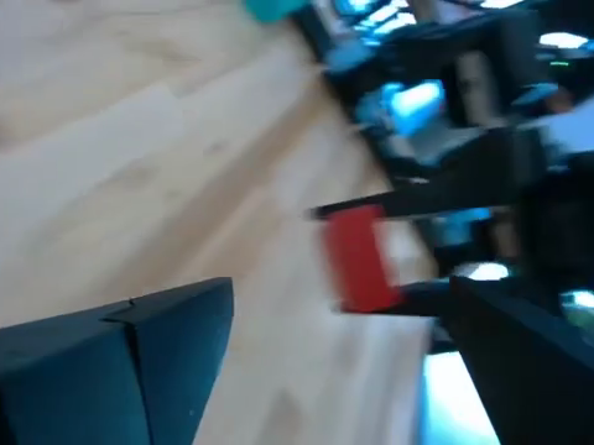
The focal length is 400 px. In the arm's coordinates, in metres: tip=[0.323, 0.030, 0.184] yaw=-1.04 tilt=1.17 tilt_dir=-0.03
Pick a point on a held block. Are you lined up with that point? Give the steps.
Held block: pixel (357, 257)
Where the gripper would land if lowered vertically: (41, 380)
Error right in the image ≈ 0.032 m
Error up in the image ≈ 0.029 m
Image right, in the arm's axes = (cos(yaw), sin(yaw)) = (cos(-1.04), sin(-1.04)) = (0.506, -0.862)
Image up, in the arm's axes = (-sin(yaw), cos(yaw)) = (0.862, 0.506)
Move = error right * image right + error up * image up = 0.032 * (0.506, -0.862) + 0.029 * (0.862, 0.506) = (0.041, -0.013) m
Target = tip + move = (0.323, 0.030) + (0.041, -0.013) = (0.364, 0.017) m
Distance to move = sqrt(0.041^2 + (-0.013)^2) = 0.043 m
Lined up (within 0.02 m)? 0.043 >= 0.02, so no
